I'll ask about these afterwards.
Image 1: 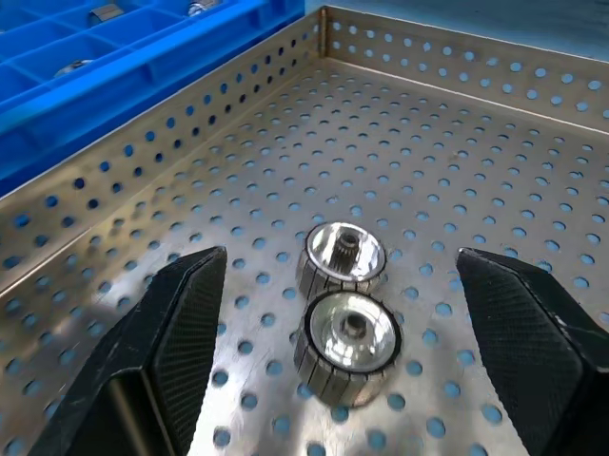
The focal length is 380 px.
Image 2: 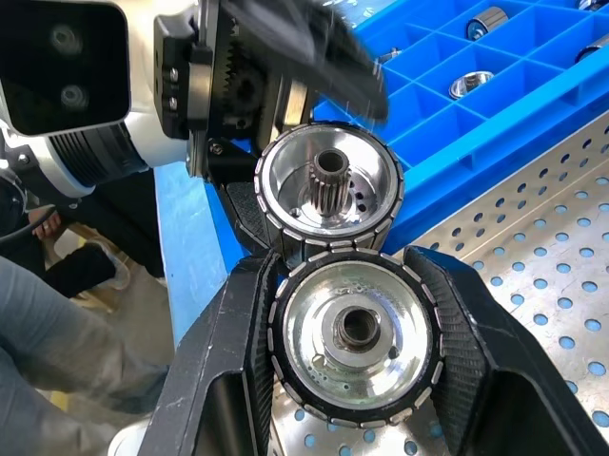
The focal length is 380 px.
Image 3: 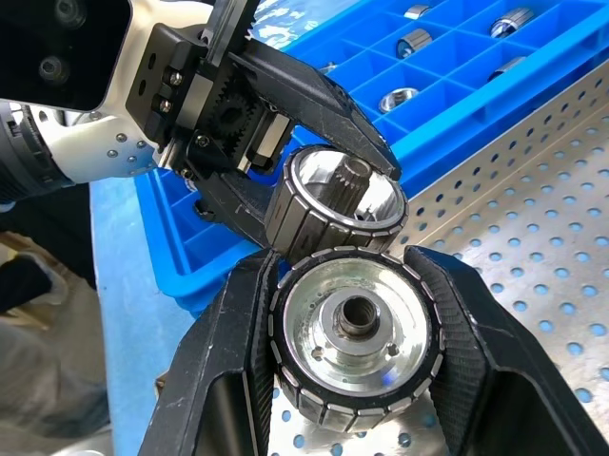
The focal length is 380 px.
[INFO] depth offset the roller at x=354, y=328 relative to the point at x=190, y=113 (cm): -6.4
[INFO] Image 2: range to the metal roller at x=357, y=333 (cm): 7.4
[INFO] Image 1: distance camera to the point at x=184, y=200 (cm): 21.4
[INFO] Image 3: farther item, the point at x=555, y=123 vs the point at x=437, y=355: point at x=555, y=123
